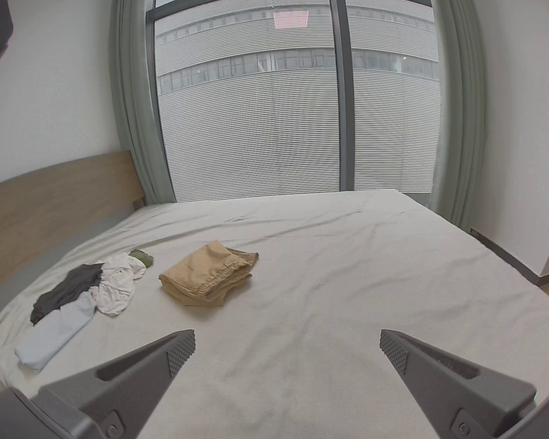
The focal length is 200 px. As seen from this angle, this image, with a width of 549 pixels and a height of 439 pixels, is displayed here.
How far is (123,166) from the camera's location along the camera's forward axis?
126.2cm

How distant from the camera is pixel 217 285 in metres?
0.459

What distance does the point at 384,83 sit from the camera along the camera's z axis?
3.595 ft

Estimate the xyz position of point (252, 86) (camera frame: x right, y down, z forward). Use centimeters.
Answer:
(-16.7, -94.6, 127.8)

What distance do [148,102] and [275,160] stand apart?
1.037 meters

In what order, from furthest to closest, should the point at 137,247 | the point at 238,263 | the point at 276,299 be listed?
the point at 137,247 > the point at 238,263 > the point at 276,299

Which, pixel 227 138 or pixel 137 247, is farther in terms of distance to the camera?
pixel 227 138

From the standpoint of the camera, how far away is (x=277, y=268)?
1.895 feet

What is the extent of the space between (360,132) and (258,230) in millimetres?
1004

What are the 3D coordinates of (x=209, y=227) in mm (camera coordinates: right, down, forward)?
(-304, 35, 917)

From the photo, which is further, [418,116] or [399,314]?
[418,116]

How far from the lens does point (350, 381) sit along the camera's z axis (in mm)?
248

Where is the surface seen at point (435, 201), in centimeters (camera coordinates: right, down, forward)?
(120.4, -15.4, 123.2)

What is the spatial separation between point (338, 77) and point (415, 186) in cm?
97.9

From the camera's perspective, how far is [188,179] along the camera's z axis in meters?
1.535

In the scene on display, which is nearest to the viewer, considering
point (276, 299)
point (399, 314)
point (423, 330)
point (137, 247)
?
point (423, 330)

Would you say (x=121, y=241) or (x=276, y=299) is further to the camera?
(x=121, y=241)

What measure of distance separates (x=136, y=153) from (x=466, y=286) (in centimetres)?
195.2

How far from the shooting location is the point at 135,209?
1.411 meters

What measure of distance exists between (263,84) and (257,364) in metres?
1.550

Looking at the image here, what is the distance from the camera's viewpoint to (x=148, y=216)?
120.0cm

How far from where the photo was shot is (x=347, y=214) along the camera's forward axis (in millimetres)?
923

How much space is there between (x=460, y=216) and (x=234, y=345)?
178.3cm
